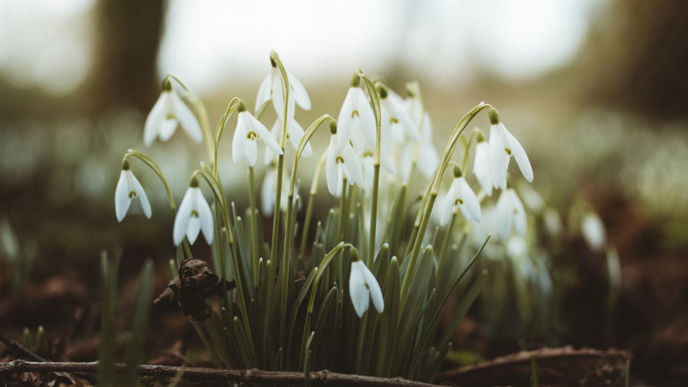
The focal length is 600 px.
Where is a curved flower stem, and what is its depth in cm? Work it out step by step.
Pixel: (278, 200)
Opposite edges: (272, 51), (280, 365)
Apparent span = √((280 − 272)² + (365 − 51)²) = 314 px
Physical span ≈ 11.3 cm
Distance from the camera = focal length × physical span / apparent span = 600 × 11.3 / 314 = 21.6 cm
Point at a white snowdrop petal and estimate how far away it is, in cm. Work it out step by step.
Pixel: (497, 159)
Opposite edges: (494, 125), (502, 188)
Apparent span = √((502 − 494)² + (188 − 125)²) = 64 px
Physical span ≈ 2.2 cm
Distance from the camera = focal length × physical span / apparent span = 600 × 2.2 / 64 = 20.6 cm
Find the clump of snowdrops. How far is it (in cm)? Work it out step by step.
Pixel: (345, 248)
Opposite edges: (115, 203), (524, 234)
Apparent span = √((524 − 115)² + (234 − 203)²) = 410 px
Physical span ≈ 15.6 cm
Distance from the camera = focal length × physical span / apparent span = 600 × 15.6 / 410 = 22.8 cm
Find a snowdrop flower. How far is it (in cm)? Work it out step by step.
Pixel: (424, 143)
Opposite edges: (410, 90), (424, 176)
Apparent span = √((424 − 410)² + (176 − 90)²) = 87 px
Physical span ≈ 3.8 cm
Distance from the camera = focal length × physical span / apparent span = 600 × 3.8 / 87 = 26.2 cm
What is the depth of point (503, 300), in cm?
35.6
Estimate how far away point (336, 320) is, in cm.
22.1
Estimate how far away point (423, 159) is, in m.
0.27
